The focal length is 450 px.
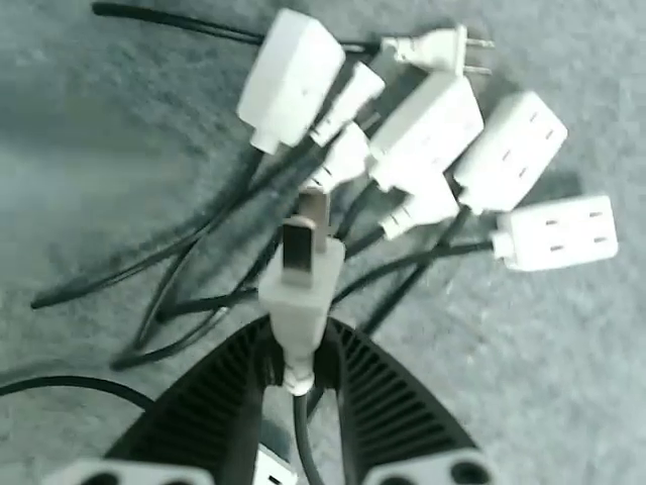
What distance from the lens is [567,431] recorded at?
0.23m

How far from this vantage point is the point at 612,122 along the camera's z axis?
227 mm

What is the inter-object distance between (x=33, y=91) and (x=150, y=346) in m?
0.12

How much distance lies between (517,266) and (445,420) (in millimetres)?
139

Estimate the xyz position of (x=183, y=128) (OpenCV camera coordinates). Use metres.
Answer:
(-0.069, -0.052, 0.206)

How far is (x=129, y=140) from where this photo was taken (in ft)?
0.67

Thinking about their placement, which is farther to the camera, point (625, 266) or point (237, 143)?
point (625, 266)

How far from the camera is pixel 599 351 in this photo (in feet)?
0.76

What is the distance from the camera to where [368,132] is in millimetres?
212

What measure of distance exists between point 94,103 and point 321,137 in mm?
101

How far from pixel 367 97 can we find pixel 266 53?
4.7 cm

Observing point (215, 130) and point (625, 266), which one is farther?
point (625, 266)

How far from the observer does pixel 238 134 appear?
8.23 inches

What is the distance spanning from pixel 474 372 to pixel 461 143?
111mm

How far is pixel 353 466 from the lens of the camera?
8.1 cm

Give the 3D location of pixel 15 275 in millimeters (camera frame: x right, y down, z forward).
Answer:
(-143, 14, 204)

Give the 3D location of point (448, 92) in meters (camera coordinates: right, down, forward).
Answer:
(0.048, -0.064, 0.193)

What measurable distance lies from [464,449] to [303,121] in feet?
0.49

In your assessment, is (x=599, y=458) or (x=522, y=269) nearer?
(x=522, y=269)

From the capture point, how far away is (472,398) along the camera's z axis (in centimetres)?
22.6

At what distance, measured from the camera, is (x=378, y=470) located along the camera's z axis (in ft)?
0.25
